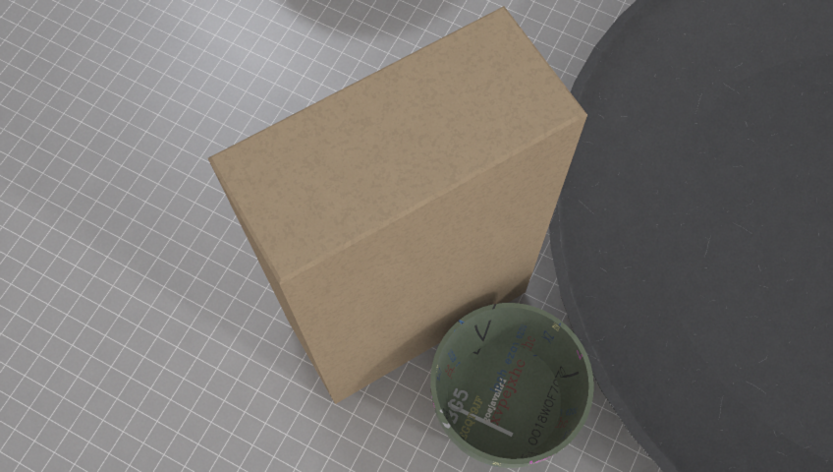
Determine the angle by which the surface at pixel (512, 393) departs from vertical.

90 degrees

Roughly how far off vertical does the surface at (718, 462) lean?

64 degrees

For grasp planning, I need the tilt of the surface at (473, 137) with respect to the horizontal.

0 degrees

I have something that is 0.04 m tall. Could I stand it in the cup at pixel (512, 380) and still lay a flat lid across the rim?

no

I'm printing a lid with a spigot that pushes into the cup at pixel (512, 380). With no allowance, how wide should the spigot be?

0.05 m

